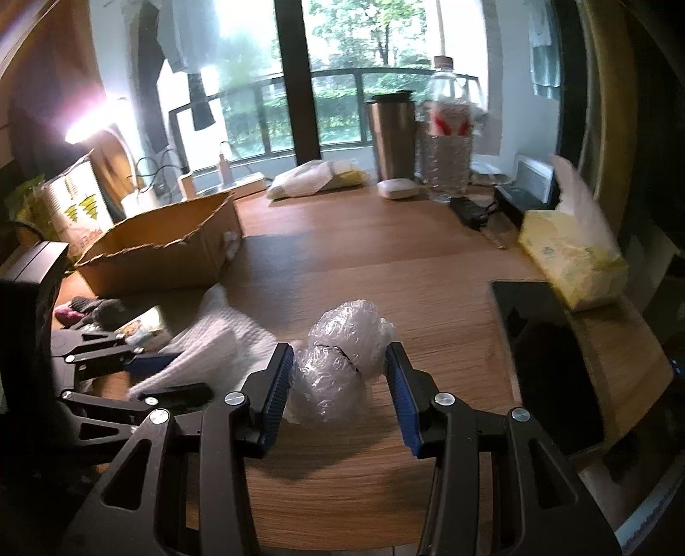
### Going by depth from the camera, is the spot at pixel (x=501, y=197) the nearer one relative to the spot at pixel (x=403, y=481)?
no

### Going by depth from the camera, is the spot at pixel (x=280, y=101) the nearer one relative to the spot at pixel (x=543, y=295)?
no

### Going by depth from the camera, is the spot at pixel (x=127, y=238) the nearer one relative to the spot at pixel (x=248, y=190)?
yes

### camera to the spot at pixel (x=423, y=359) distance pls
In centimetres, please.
17.8

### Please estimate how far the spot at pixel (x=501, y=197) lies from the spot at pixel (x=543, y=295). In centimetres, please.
20.2

